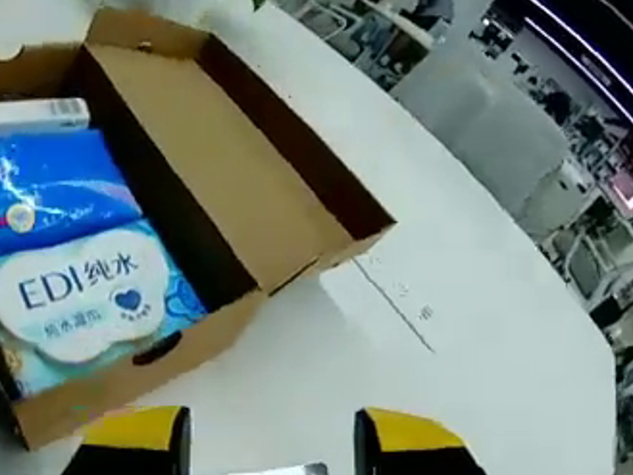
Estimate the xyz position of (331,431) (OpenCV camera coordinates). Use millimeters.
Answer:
(17, 157, 303)

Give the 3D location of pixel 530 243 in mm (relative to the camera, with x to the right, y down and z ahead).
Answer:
(523, 17, 891)

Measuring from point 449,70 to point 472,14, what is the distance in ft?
16.076

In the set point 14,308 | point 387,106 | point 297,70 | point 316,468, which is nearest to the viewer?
point 14,308

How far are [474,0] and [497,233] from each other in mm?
5361

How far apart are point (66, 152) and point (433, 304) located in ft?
1.433

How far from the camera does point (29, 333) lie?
0.544 feet

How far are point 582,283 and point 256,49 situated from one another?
99.54 inches

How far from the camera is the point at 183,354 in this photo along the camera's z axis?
8.67 inches

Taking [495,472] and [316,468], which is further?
[495,472]

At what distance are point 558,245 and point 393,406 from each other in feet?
9.130

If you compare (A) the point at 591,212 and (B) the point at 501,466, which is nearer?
(B) the point at 501,466

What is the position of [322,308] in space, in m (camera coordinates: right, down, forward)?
(0.006, 0.069, 0.388)

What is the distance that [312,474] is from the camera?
0.268m

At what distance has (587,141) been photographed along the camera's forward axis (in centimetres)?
454.3

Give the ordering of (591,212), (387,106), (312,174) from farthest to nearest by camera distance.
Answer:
1. (591,212)
2. (387,106)
3. (312,174)

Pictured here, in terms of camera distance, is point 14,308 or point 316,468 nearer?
point 14,308

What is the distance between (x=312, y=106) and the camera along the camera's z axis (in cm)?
70.2

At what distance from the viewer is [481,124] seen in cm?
98.9

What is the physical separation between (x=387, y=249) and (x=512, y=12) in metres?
5.934

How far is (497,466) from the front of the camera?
367 mm

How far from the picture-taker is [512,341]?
0.549 m

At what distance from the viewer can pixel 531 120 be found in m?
0.936
